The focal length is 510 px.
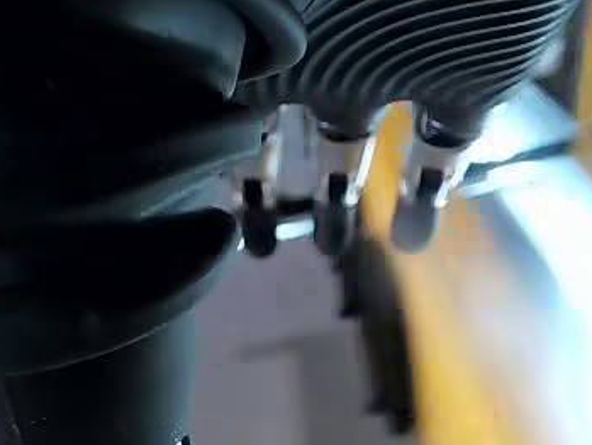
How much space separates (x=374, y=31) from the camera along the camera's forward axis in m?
0.090

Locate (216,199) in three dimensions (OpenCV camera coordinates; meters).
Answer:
(-0.012, -0.003, 0.075)

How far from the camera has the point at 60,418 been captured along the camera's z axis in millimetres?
60

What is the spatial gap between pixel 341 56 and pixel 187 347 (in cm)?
5.7

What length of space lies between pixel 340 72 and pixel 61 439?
0.252 feet

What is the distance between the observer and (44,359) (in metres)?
0.054

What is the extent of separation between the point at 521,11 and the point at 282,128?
93mm

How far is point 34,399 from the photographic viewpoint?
0.058 m

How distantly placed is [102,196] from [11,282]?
14 mm

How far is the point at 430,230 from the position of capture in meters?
0.193

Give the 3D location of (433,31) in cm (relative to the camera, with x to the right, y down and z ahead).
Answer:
(2.3, -3.1, 9.3)

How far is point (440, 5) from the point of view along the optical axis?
8.8 centimetres

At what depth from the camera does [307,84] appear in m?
0.101

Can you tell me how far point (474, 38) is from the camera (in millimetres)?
96

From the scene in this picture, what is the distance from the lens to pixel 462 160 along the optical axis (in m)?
0.164

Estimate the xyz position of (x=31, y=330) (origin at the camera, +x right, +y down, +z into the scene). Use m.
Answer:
(-0.029, 0.012, 0.053)

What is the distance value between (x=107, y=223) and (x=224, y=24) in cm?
2.5
